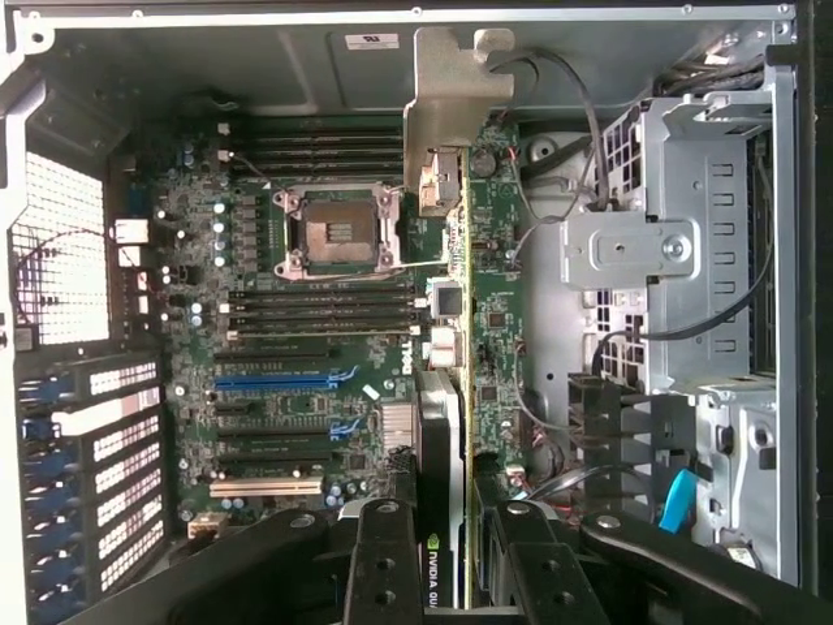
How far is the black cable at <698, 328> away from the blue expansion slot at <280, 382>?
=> 29.6 centimetres
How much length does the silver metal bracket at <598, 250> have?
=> 8.7 centimetres
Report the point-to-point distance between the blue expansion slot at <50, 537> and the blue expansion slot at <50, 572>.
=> 2.1 centimetres
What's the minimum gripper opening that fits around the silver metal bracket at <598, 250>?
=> 4.9 centimetres
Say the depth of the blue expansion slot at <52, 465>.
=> 28.5 centimetres
